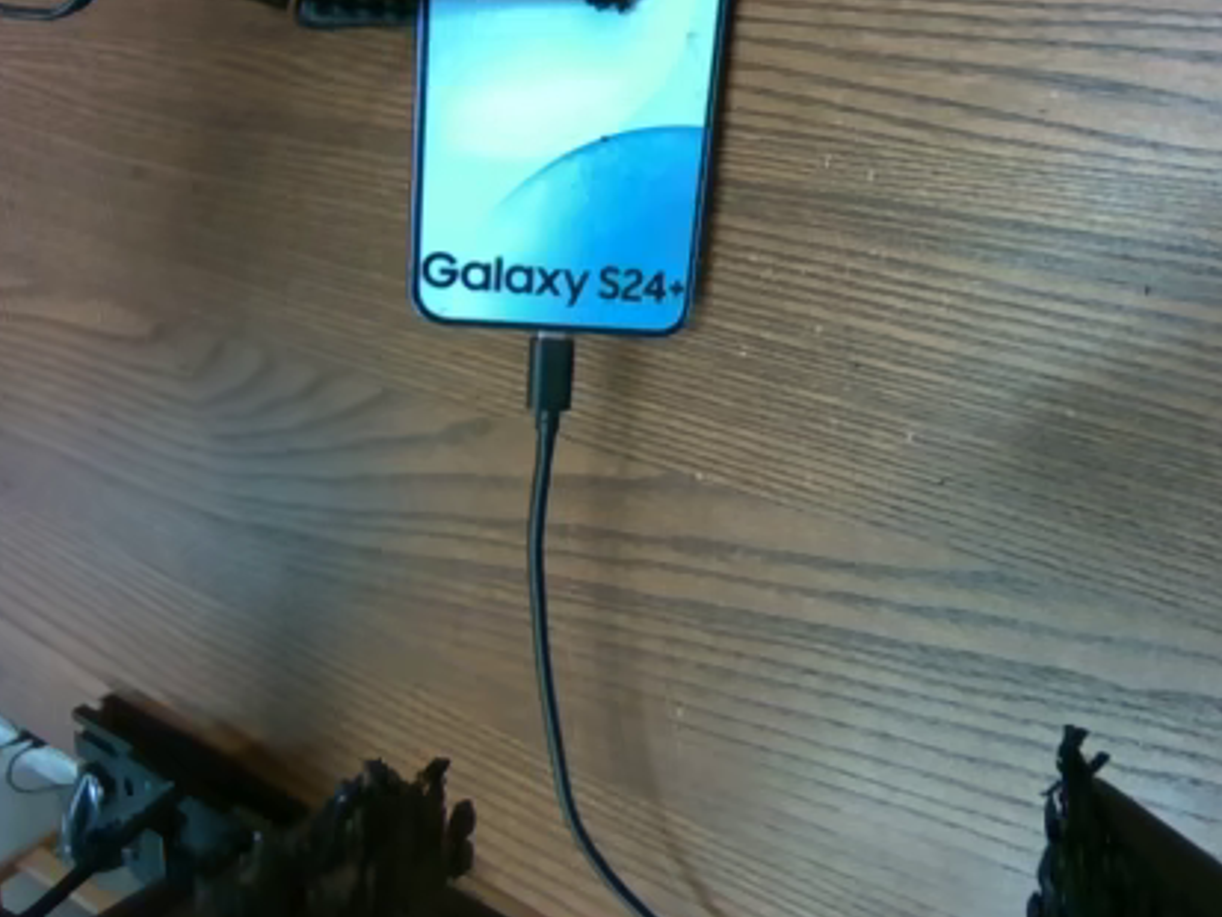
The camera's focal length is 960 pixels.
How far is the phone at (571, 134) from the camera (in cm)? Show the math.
True span ≈ 8.4 cm
Endpoints: (419, 128), (711, 140)
Apparent span = √((711 − 419)² + (140 − 128)²) = 292 px
Distance from the camera = focal length × true span / apparent span = 960 × 8.4 / 292 = 27.6 cm
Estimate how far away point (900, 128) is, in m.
0.245
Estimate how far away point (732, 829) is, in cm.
32.2
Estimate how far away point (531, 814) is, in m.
0.365
